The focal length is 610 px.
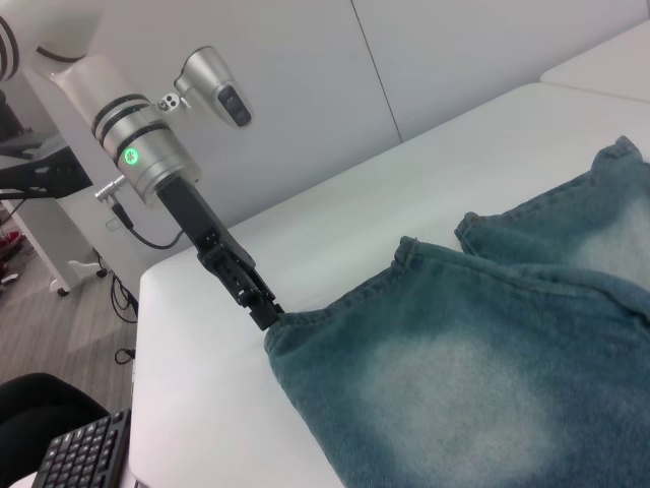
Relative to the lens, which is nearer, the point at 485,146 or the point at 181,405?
the point at 181,405

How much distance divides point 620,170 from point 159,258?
56.6 centimetres

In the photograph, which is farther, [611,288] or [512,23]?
[512,23]

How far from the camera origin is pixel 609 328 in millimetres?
380

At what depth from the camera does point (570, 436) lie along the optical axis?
1.090 ft

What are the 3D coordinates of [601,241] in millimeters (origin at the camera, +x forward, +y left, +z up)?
(466, -203, 3)

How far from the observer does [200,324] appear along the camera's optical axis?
617mm

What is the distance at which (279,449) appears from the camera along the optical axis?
0.414 m

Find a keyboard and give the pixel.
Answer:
(76, 451)

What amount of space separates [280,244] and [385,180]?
0.496ft

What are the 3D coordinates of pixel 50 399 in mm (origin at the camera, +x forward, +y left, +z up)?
(1104, 499, -272)

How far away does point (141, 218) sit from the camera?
0.799m

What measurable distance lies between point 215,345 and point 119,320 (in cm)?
207.9

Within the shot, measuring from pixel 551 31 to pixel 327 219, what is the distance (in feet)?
1.385

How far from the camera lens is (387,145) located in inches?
33.74

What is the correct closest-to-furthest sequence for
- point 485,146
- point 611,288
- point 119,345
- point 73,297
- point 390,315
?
point 611,288, point 390,315, point 485,146, point 119,345, point 73,297

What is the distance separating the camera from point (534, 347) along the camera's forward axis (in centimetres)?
39.6

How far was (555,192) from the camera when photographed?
54.5 centimetres
